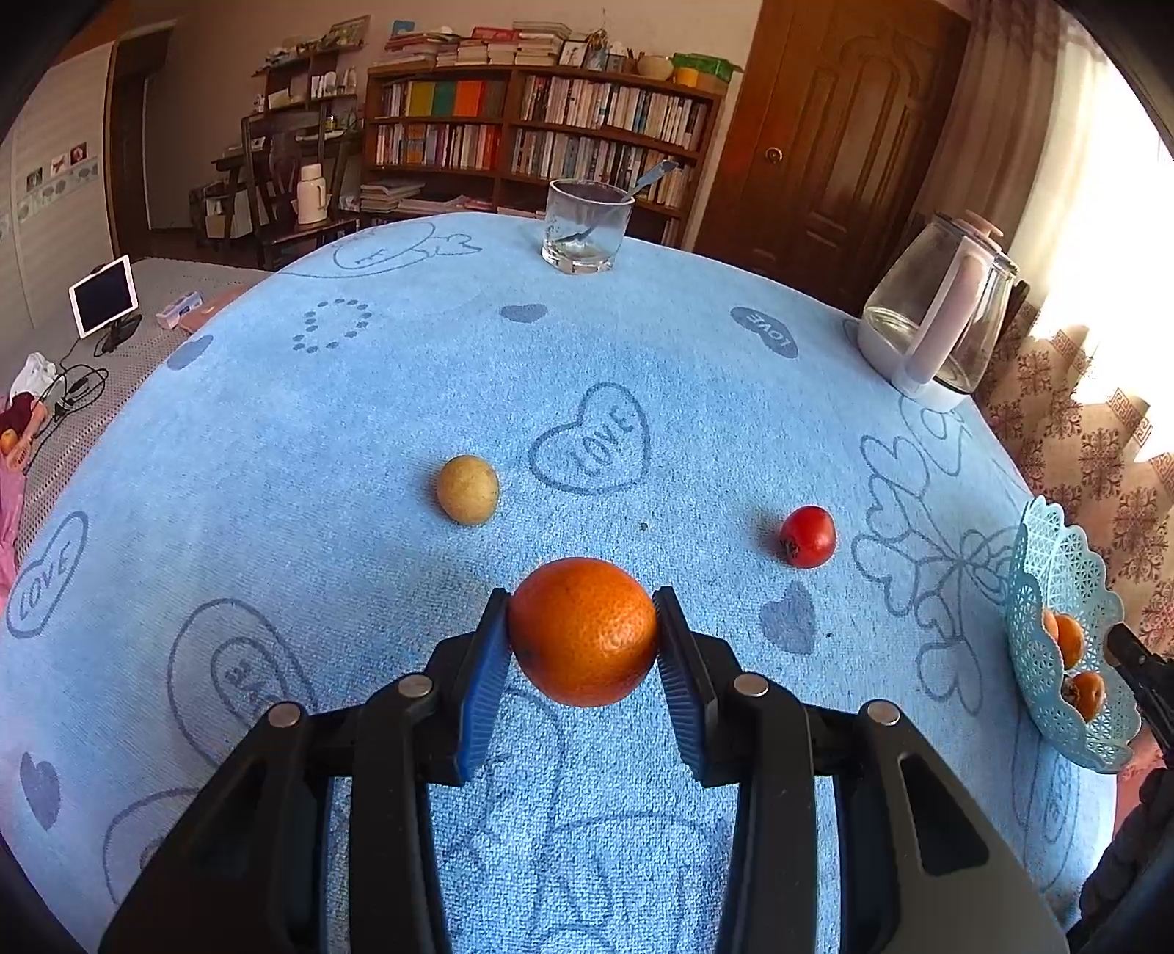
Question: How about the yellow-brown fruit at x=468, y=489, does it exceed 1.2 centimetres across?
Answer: yes

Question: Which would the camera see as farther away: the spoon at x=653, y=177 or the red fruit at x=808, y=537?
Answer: It's the spoon.

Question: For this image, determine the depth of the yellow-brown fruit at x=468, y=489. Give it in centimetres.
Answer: Approximately 16.9 centimetres.

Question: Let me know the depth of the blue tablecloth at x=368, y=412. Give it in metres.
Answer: That's 0.207 metres.

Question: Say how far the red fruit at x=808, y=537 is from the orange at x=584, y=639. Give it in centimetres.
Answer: Best guess: 13.5 centimetres.

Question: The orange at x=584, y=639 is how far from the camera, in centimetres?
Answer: Close to 9.6 centimetres.

